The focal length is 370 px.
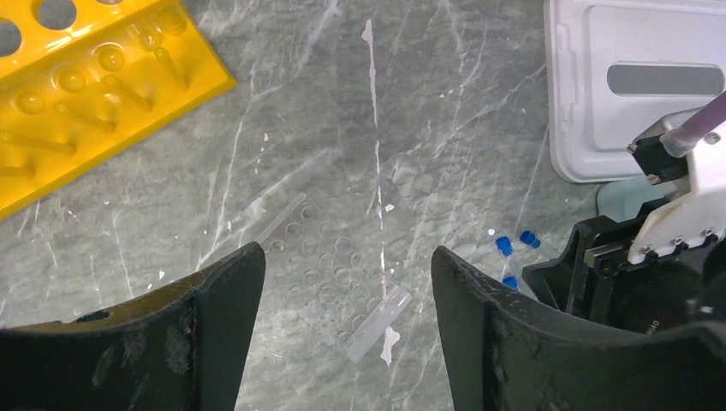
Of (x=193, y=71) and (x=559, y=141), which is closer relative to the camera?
(x=193, y=71)

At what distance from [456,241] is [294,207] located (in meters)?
0.16

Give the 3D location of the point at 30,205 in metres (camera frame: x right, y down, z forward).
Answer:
(-0.256, -0.001, 0.282)

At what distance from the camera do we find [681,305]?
0.19 m

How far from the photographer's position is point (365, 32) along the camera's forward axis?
1.124 ft

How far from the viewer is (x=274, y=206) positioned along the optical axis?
1.070ft

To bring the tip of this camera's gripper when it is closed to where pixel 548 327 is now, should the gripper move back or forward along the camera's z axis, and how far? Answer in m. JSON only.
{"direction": "back", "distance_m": 0.078}

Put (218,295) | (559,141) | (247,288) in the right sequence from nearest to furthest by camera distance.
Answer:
(218,295), (247,288), (559,141)

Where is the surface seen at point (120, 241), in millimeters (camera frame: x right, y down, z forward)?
(-196, 27, 298)

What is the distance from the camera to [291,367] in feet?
1.09

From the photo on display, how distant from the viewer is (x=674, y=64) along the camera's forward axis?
0.41 metres

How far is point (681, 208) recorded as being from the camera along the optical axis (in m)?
0.18

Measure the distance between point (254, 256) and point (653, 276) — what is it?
211mm

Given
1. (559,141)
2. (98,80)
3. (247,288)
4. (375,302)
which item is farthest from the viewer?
(559,141)

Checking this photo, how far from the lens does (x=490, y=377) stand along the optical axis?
3.21 inches

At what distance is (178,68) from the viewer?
11.51 inches

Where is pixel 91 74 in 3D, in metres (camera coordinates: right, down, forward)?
(-0.206, -0.102, 0.277)

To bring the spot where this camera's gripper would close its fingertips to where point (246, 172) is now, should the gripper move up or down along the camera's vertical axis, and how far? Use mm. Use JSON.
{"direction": "up", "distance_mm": 48}

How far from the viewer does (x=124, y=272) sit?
0.30 metres

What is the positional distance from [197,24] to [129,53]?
0.06m

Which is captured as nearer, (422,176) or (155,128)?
(155,128)

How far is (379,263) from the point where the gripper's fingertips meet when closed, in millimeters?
205

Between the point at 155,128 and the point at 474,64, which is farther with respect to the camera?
the point at 474,64

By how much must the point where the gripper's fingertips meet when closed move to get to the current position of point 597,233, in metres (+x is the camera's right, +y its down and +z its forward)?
(0.139, -0.003, 0.058)

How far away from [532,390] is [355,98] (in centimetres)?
31.0

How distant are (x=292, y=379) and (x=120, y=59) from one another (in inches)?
11.85

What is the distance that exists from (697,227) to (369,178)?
232mm
